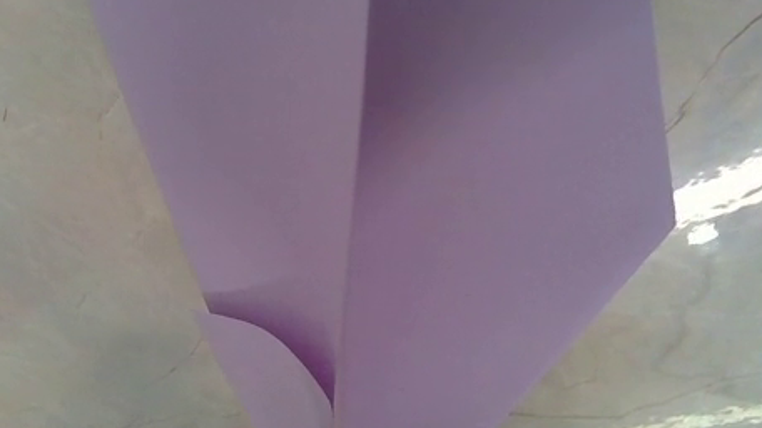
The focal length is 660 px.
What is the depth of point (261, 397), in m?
0.192
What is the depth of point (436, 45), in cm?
11.1
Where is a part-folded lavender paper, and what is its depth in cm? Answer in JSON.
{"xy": [381, 35], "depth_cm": 11.3}
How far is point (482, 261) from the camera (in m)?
0.133
